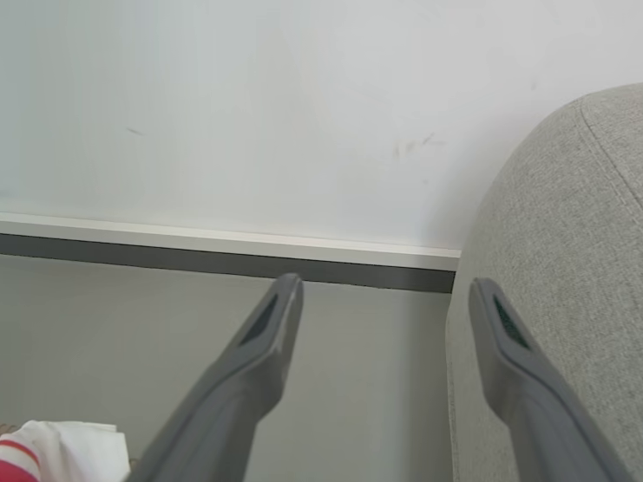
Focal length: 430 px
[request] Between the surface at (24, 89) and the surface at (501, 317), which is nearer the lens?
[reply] The surface at (501, 317).
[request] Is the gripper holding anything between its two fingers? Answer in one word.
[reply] no
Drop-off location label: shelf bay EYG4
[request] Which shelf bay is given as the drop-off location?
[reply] bay EYG4
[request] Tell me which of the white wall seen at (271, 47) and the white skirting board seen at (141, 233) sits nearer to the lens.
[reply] The white wall.
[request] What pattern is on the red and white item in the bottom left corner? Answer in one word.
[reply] stripes
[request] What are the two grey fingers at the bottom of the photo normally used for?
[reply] gripping objects
